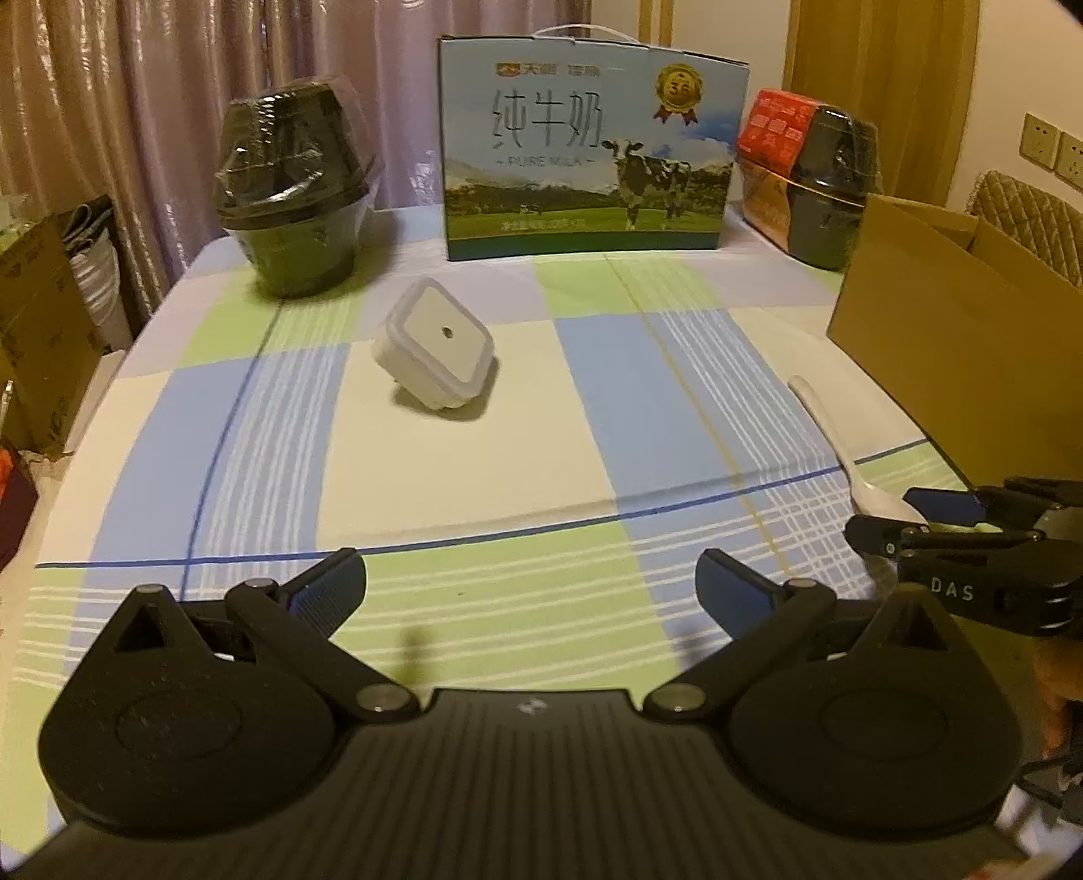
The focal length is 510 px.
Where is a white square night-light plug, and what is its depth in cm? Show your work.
Pixel: (437, 356)
Endpoints: (392, 308), (481, 393)
Span in the image = √((481 - 392)² + (393 - 308)²) = 123 px
Physical span ≈ 6.7 cm
Distance from the camera = focal length · physical span / span in the image = 510 · 6.7 / 123 = 27.8 cm
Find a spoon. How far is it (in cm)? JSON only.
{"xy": [840, 447], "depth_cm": 26.9}
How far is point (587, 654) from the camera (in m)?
0.186
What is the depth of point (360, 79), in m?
1.004
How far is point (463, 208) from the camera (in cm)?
39.1
